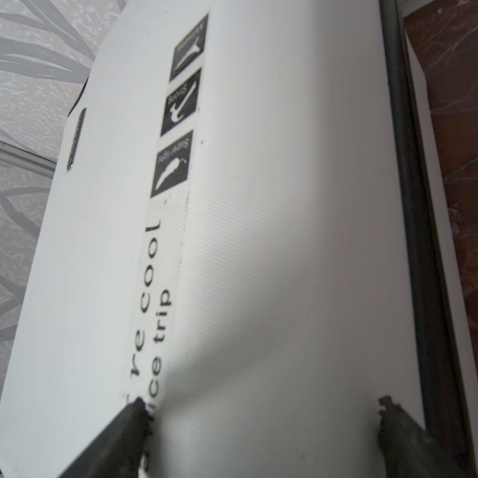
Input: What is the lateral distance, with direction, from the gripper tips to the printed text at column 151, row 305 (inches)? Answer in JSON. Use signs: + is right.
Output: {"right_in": -1.4}
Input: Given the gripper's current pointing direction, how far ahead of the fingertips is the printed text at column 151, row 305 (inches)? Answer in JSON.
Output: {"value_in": 1.0}
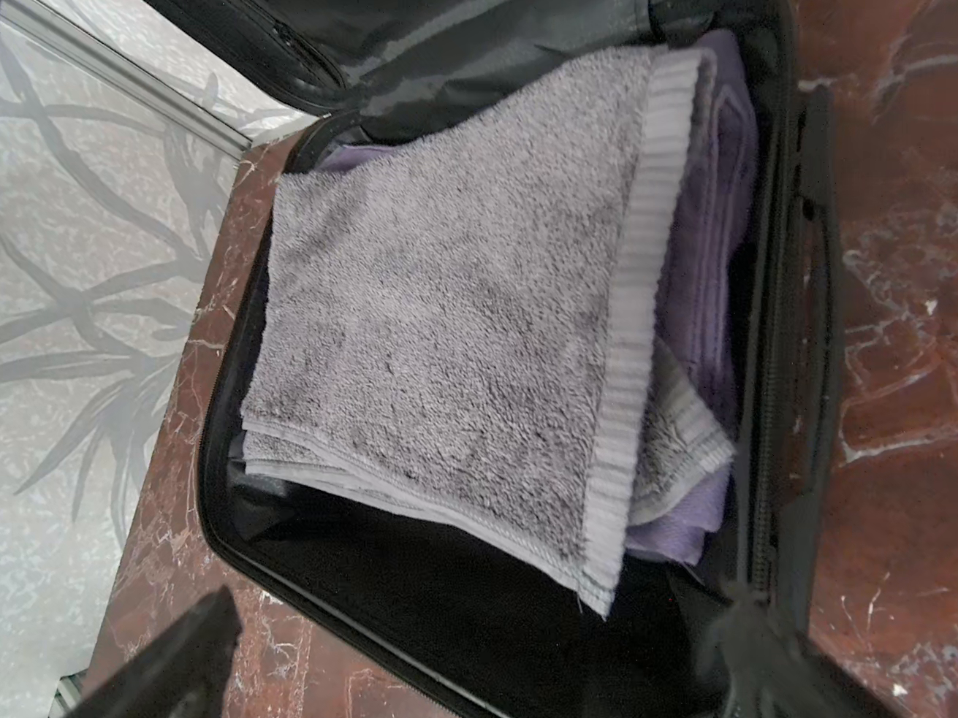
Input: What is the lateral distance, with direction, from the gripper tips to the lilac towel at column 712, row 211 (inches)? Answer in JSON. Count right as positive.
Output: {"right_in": 4.1}
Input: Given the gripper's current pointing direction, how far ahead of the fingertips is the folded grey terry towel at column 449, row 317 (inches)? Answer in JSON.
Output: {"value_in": 6.9}
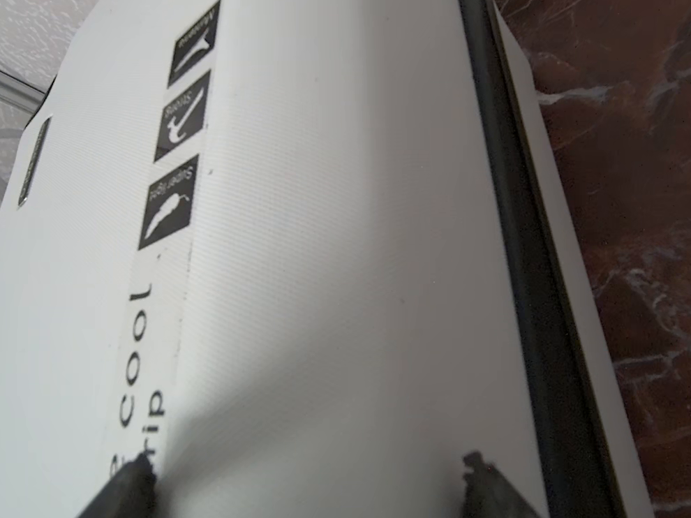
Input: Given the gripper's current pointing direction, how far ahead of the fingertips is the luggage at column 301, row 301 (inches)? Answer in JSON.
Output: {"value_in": 0.7}
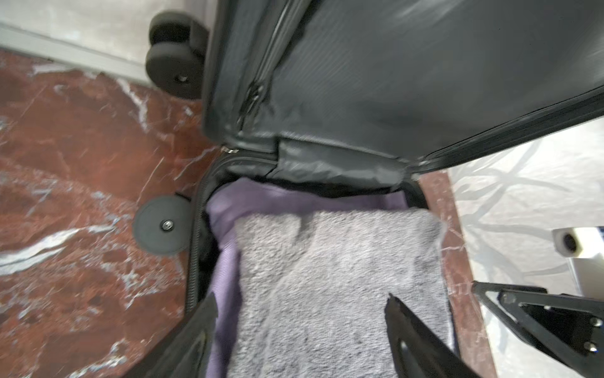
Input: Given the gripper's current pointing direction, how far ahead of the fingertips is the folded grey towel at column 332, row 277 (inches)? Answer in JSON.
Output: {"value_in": 4.1}
